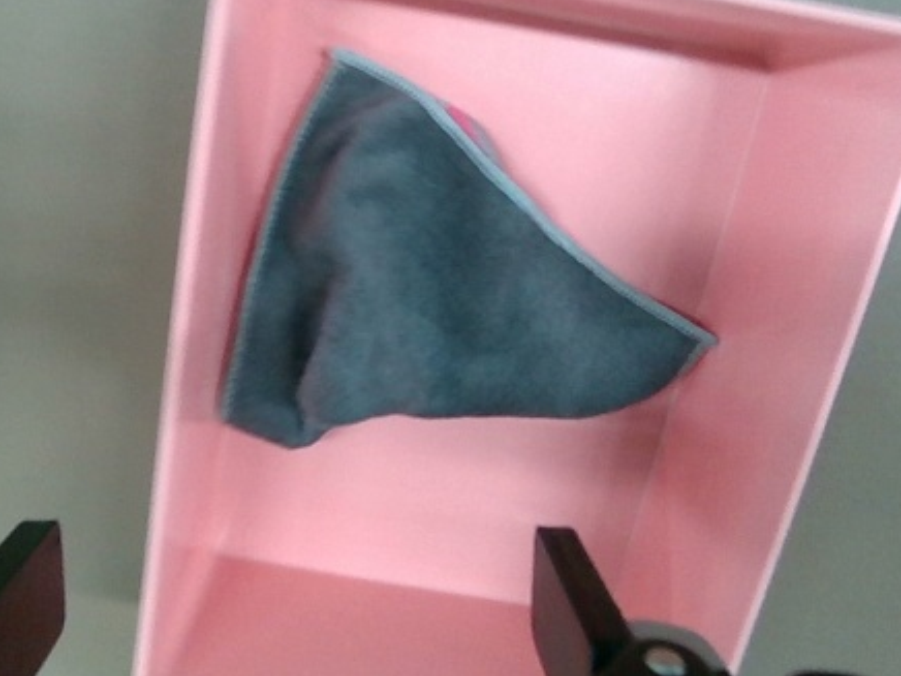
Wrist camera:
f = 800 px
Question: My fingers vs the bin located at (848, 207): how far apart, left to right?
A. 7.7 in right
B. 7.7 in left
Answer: A

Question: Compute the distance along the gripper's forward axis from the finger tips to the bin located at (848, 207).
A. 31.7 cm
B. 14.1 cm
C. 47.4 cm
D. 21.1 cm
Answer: B

